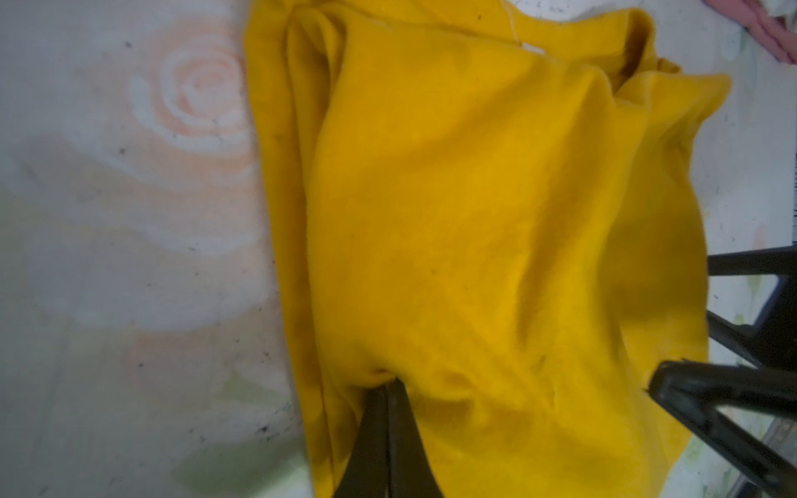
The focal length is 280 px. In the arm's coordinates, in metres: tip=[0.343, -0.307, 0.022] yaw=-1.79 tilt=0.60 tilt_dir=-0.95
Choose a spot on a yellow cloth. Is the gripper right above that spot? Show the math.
Yellow cloth: pixel (488, 229)
Spot straight below the gripper: (377, 389)
Error right in the image: about 0.032 m
Error up in the image: about 0.054 m
Image right, in the arm's axes = (cos(yaw), sin(yaw)) = (cos(-1.79), sin(-1.79)) = (-0.217, -0.976)
Image up, in the arm's axes = (-sin(yaw), cos(yaw)) = (0.976, -0.217)
Move = error right * image right + error up * image up = 0.032 * (-0.217, -0.976) + 0.054 * (0.976, -0.217) = (0.046, -0.043) m
New position = tip + move = (0.343, -0.307) + (0.046, -0.043) = (0.389, -0.350) m
Distance to move = sqrt(0.046^2 + (-0.043)^2) = 0.063 m
Lined up (within 0.02 m)? 0.063 >= 0.02, so no
